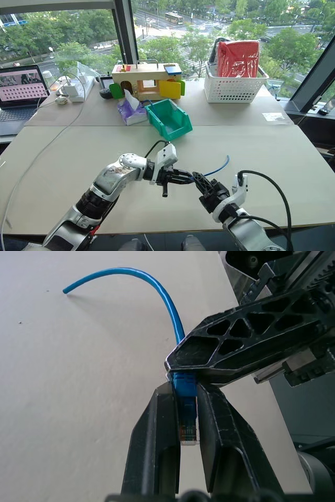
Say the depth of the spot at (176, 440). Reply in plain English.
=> Along the camera's viewing axis, the spot at (176, 440) is 6.1 cm out.
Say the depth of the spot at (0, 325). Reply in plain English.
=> Along the camera's viewing axis, the spot at (0, 325) is 17.8 cm out.
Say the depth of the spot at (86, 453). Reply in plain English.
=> Along the camera's viewing axis, the spot at (86, 453) is 13.2 cm out.
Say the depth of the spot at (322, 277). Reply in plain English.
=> Along the camera's viewing axis, the spot at (322, 277) is 9.5 cm out.
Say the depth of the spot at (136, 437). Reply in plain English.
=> Along the camera's viewing axis, the spot at (136, 437) is 6.6 cm out.
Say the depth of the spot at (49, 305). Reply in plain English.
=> Along the camera's viewing axis, the spot at (49, 305) is 21.0 cm out.
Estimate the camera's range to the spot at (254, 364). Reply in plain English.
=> In this image, the depth of the spot at (254, 364) is roughly 9.0 cm.
